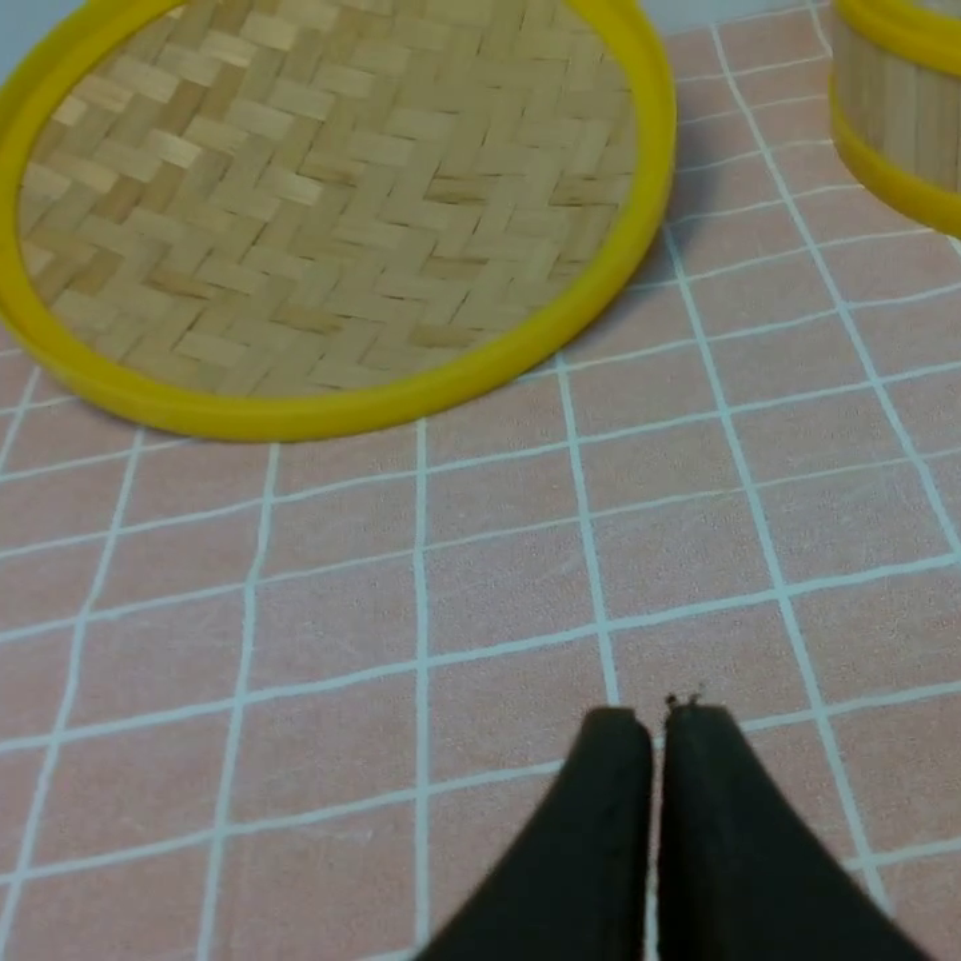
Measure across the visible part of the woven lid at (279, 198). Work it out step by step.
Physical size ≈ 22.5 cm
Edges: (20, 198), (626, 198)
Size in pixels = 626 - 20 = 606 px
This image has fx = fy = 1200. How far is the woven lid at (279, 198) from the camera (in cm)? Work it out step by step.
Depth = focal length · physical size / size in pixels = 1200 · 22.5 / 606 = 44.6 cm
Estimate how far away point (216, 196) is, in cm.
46.6
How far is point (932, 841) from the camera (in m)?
0.257
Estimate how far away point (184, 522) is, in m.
0.370
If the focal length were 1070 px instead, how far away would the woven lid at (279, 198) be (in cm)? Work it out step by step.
Depth = focal length · physical size / size in pixels = 1070 · 22.5 / 606 = 39.7 cm
